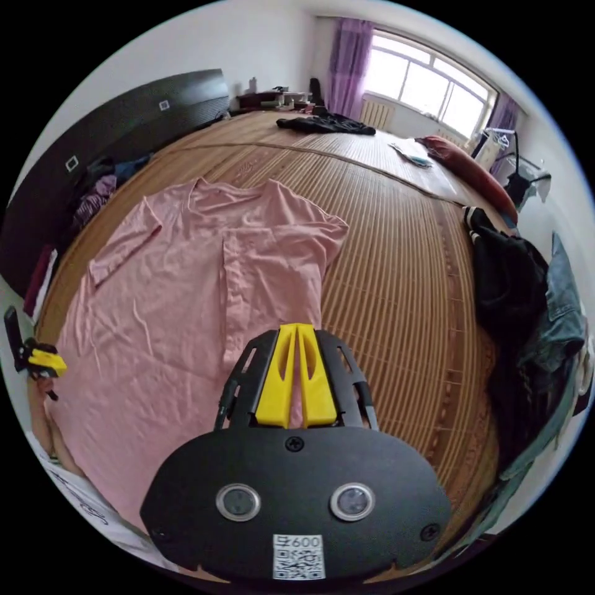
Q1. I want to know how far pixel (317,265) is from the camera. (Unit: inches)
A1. 17.1in, roughly.

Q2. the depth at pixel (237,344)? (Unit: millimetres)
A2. It's 362mm away.

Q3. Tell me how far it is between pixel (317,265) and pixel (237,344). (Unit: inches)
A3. About 10.5in, straight-line.

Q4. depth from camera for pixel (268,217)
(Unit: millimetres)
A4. Looks like 500mm.

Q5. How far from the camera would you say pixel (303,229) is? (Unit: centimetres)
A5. It's 46.8cm away.

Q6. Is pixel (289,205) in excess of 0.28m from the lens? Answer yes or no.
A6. Yes

